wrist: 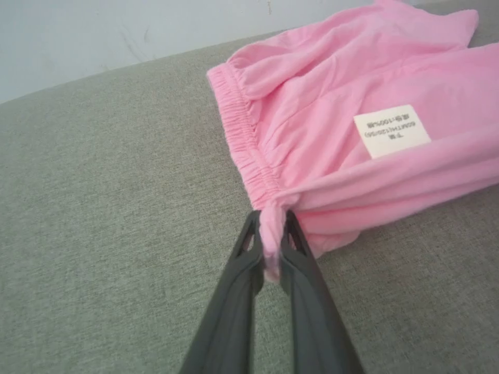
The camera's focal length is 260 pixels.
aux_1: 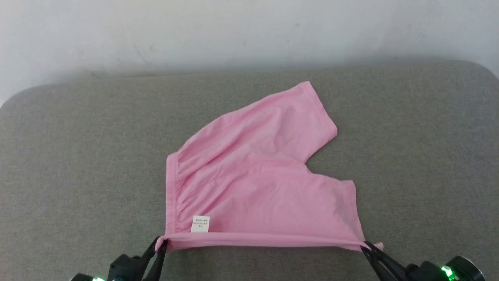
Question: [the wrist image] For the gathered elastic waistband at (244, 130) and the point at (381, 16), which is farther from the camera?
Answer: the point at (381, 16)

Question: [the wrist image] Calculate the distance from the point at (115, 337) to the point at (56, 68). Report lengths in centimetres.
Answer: about 51.8 centimeters

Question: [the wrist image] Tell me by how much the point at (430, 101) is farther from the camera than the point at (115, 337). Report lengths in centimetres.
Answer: about 2.8 centimeters

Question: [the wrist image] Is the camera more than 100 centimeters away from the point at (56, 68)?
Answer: no

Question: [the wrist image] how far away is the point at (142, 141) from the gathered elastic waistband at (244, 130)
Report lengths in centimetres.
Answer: about 10.1 centimeters

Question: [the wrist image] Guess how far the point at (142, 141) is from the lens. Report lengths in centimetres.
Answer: about 23.3 centimeters

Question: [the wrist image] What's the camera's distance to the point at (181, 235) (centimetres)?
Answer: about 17.6 centimeters

